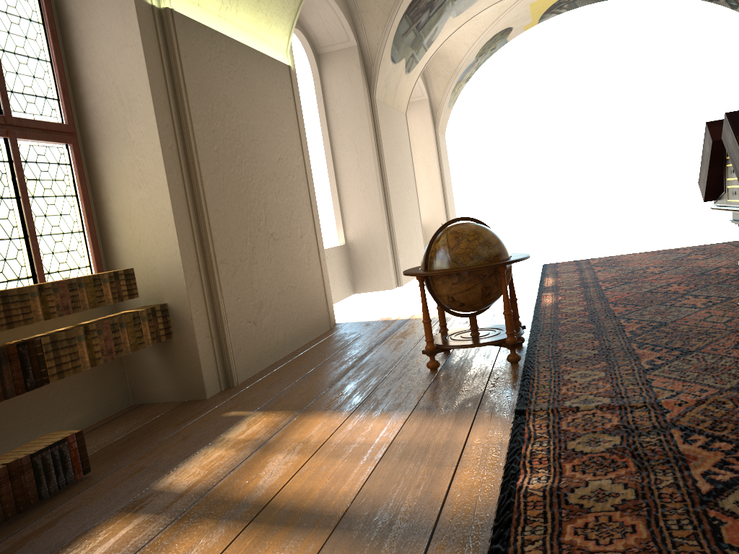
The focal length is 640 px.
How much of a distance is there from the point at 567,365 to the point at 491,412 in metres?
1.23

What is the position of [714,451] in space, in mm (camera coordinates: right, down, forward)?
(1868, 875, 3468)

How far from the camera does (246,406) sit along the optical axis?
19.7ft

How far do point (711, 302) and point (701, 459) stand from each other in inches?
182

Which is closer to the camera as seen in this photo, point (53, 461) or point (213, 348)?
point (53, 461)

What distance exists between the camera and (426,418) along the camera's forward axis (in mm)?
4845

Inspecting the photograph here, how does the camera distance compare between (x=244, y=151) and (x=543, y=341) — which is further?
(x=244, y=151)

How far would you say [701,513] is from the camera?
9.36ft

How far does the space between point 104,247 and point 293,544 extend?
448cm

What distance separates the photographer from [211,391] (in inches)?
261

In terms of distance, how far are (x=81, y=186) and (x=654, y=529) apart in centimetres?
580

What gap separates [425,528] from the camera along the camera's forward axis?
316cm

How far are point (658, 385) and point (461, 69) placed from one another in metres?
17.7

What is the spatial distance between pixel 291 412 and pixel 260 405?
0.54 m

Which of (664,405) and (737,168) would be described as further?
(737,168)

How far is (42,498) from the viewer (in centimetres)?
424

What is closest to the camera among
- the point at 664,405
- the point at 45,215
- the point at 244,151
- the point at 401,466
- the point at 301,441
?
the point at 401,466

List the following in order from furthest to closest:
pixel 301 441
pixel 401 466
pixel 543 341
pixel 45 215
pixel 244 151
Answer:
pixel 244 151, pixel 543 341, pixel 45 215, pixel 301 441, pixel 401 466

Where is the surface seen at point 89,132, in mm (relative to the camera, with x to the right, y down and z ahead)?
(-2826, -1592, 6466)

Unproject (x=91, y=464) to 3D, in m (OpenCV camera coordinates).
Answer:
(-2.16, 1.36, 4.96)

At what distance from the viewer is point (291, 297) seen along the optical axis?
8576mm

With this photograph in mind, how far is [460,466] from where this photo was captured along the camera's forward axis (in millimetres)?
3850

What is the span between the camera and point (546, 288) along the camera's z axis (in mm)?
10541
